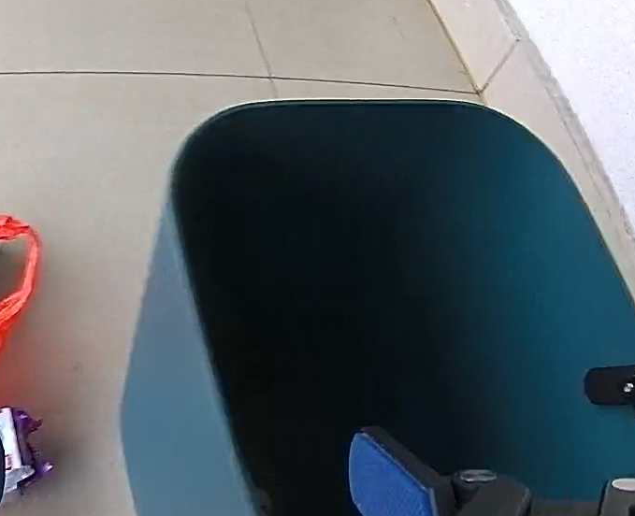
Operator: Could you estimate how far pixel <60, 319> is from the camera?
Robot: 511 millimeters
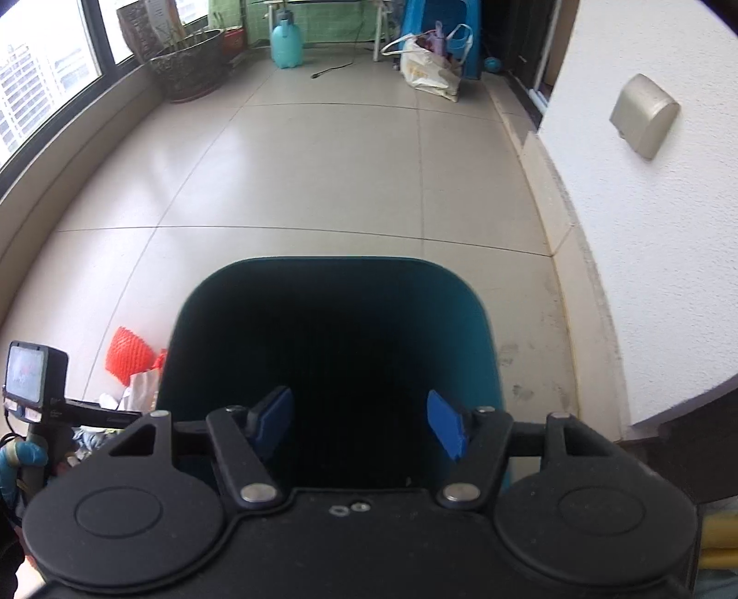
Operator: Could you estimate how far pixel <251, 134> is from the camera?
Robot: 838 millimeters
